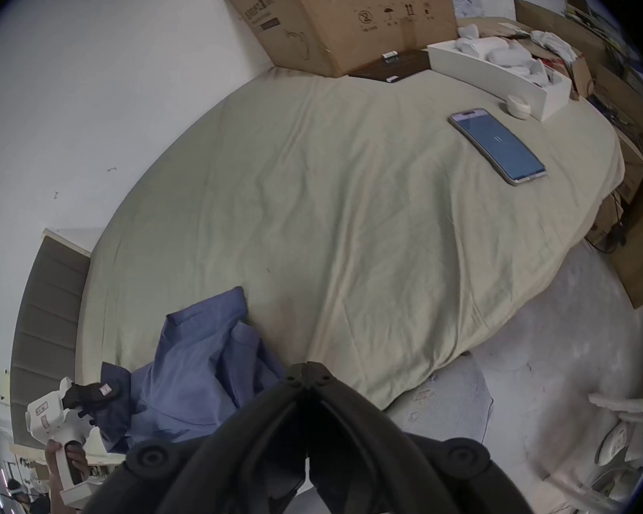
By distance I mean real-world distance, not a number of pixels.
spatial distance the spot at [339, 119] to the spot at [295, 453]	44.5 centimeters
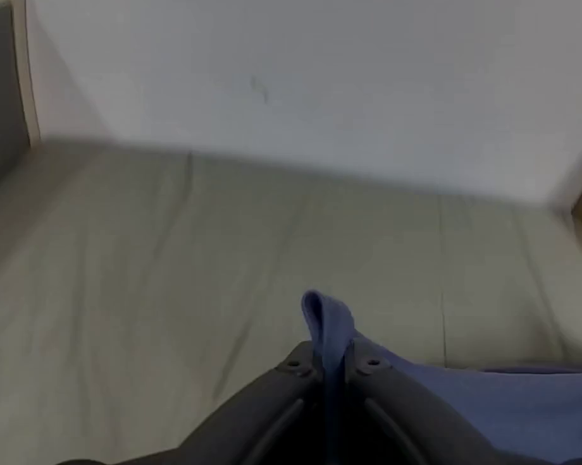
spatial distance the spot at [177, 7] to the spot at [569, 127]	96.4 centimeters
